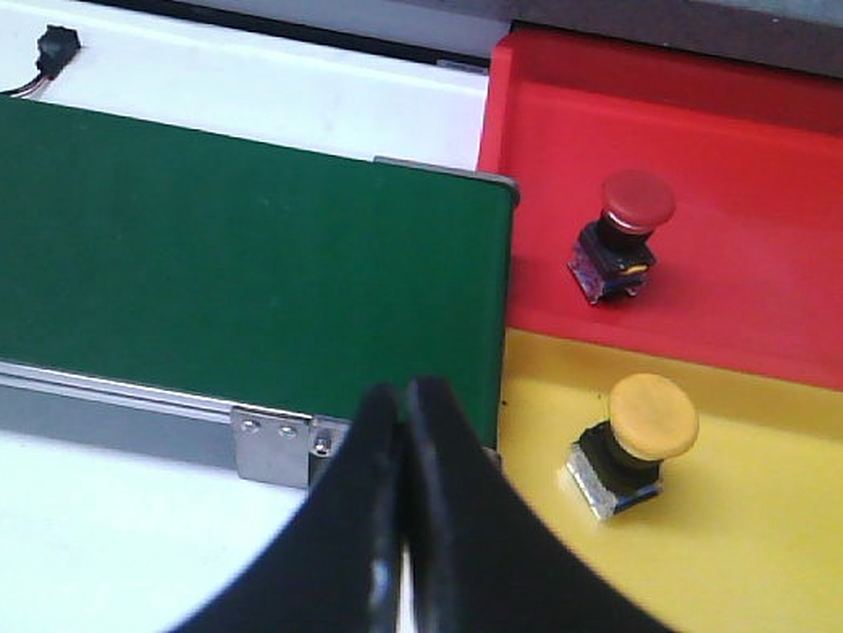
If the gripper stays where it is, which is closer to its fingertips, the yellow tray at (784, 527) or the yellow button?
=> the yellow button
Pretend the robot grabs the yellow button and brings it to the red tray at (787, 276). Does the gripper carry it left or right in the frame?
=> right
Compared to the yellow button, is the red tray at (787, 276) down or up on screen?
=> up
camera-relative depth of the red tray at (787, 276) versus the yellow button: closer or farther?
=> farther
